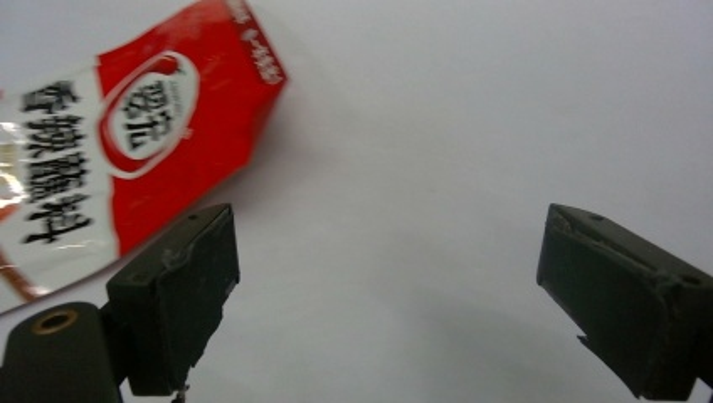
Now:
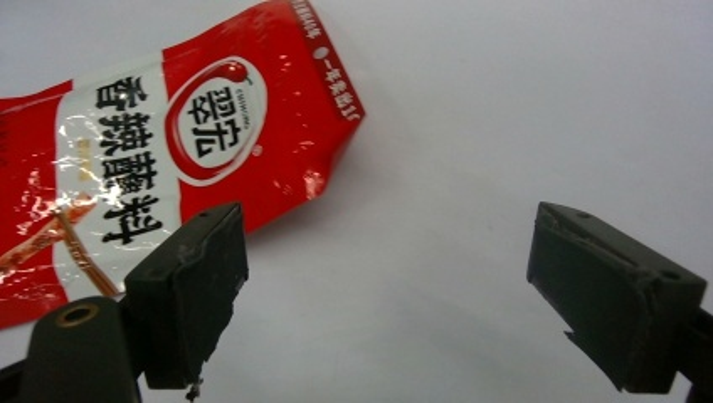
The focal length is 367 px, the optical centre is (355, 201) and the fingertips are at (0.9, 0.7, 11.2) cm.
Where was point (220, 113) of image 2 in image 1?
[152, 106]
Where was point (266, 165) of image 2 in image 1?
[196, 147]
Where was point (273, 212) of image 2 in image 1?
[196, 192]
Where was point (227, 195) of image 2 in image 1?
[158, 183]
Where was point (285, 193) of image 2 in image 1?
[211, 172]
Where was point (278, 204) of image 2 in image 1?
[203, 183]
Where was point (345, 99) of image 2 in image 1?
[271, 72]
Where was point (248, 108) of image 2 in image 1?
[181, 97]
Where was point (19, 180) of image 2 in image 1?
out of view
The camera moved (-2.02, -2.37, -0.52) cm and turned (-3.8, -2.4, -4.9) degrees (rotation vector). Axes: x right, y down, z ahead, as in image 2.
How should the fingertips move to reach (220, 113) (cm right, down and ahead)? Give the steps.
In image 1: (152, 106)
Lens distortion: small
Corrected for the turn = (152, 106) rotated by (3.8, 2.4, 4.9) degrees = (177, 65)
Disparity in y = 65 - 113 = -48 px
Pixels from centre = 65 - 201 = -136 px
Depth = (focal length * move down - pixels from centre * move ahead) / disparity = (367 * (-2.37) - (-136) * (-0.52)) / (-48) = (-869.79 - 70.72) / (-48) = -940.51 / (-48) = 19.6 cm
Right of the camera = (x - centre x) * depth / focal length = (220 - 355) * 19.6 / 367 = -7.2 cm
Down from the camera = (y - centre y) * depth / focal length = (113 - 201) * 19.6 / 367 = -4.7 cm
Offset = (right, down, depth) - fingertips = (-7.2, -4.7, 19.6) - (0.9, 0.7, 11.2) = (-8.1, -5.4, 8.4) cm
Between the fingers? no
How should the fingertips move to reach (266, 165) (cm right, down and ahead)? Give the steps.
In image 1: (196, 147)
Lens distortion: small
Corrected for the turn = (196, 147) rotated by (3.8, 2.4, 4.9) degrees = (218, 110)
Disparity in y = 110 - 165 = -55 px
Pixels from centre = 110 - 201 = -91 px
Depth = (focal length * move down - pixels from centre * move ahead) / disparity = (367 * (-2.37) - (-91) * (-0.52)) / (-55) = (-869.79 - 47.32) / (-55) = -917.11 / (-55) = 16.7 cm
Right of the camera = (x - centre x) * depth / focal length = (266 - 355) * 16.7 / 367 = -4.0 cm
Down from the camera = (y - centre y) * depth / focal length = (165 - 201) * 16.7 / 367 = -1.6 cm
Offset = (right, down, depth) - fingertips = (-4.0, -1.6, 16.7) - (0.9, 0.7, 11.2) = (-4.9, -2.3, 5.5) cm
Between the fingers? no
